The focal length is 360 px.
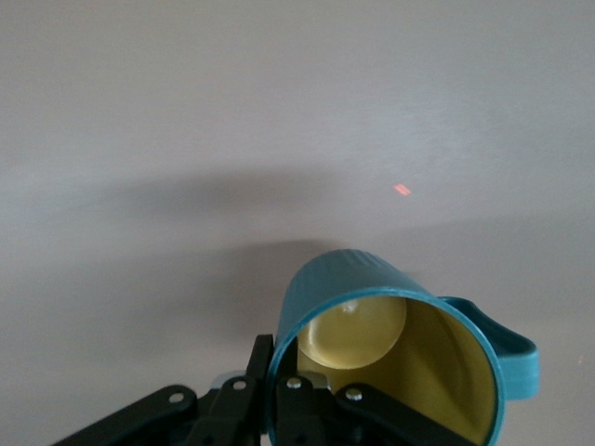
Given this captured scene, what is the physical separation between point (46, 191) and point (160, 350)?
0.154 metres

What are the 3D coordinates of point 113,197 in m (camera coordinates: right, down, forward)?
(-0.144, -0.021, 0.277)

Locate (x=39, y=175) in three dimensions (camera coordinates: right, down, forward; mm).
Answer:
(-202, -38, 277)

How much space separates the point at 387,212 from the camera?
270mm

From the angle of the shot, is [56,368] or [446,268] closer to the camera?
[446,268]

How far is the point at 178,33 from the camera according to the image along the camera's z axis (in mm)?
258

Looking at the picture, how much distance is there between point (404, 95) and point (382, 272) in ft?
0.492

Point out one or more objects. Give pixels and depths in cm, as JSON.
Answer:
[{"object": "cup", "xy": [400, 362], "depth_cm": 19.7}]

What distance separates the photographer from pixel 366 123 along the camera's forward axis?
262 millimetres

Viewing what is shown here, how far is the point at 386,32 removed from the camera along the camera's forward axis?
0.830 ft

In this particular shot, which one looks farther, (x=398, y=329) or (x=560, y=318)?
(x=560, y=318)

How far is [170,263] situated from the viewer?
0.282m

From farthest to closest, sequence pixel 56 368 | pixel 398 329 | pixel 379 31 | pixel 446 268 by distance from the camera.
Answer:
pixel 56 368 → pixel 446 268 → pixel 379 31 → pixel 398 329

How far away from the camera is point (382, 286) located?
12.8 centimetres

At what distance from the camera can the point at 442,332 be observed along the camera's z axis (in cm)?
16.9

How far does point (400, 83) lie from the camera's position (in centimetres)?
25.7

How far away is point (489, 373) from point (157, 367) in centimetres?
25.7

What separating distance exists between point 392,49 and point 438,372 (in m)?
0.212
